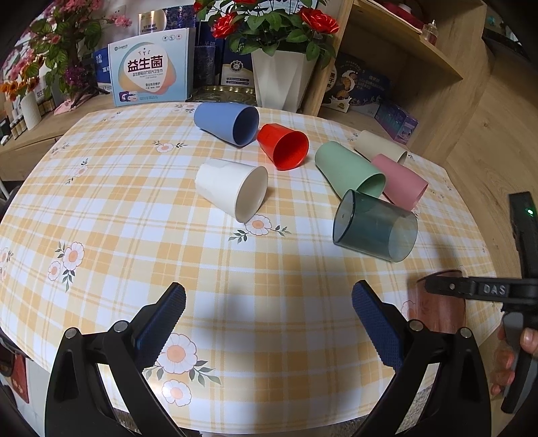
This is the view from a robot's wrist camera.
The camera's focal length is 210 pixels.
> If you covered the half of the photo that does show the pink cup @ 400,180, which half would stay visible, right or left?
1) left
2) right
1
> After turning the image a quarter turn counterclockwise, would the blue cup @ 227,123 sit below or above the beige cup @ 380,146?
1) below
2) above
1
> A person stands across from the camera looking straight at it. To that person, is the beige cup @ 380,146 on the left or right side of the white cup @ 232,188?
1) left
2) right
1
> To put the green cup @ 350,173 dead centre, is aiming the camera a bit more to the right the correct fix?
1) no
2) yes
2
> Does the green cup @ 350,173 lie within pixel columns 0 to width / 2?
1) yes
2) no
2
> To widen the gap between the pink cup @ 400,180 and the white cup @ 232,188 by moving only the pink cup @ 400,180, should it be shoved right or left in the image?
1) right
2) left
1
